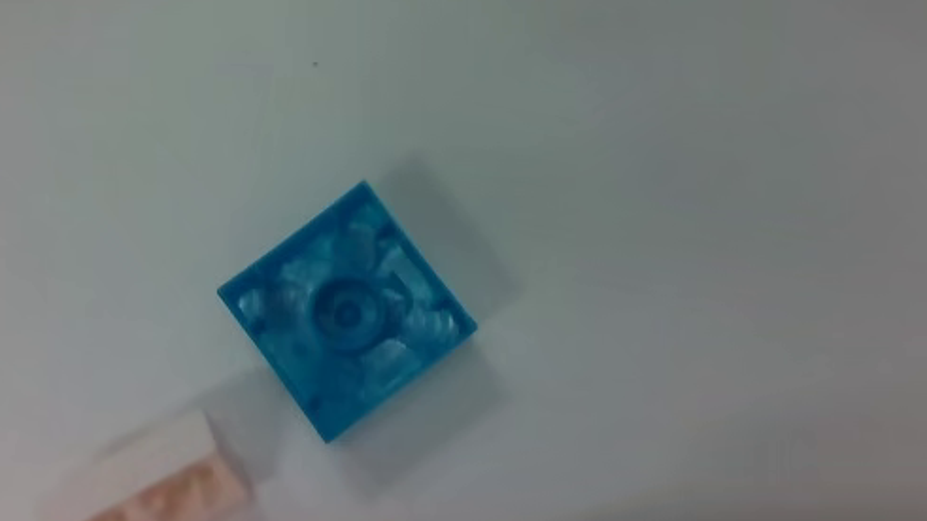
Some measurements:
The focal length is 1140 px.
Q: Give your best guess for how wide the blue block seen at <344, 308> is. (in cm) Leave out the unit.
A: 2.9
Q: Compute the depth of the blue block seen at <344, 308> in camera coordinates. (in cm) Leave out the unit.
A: 18.4
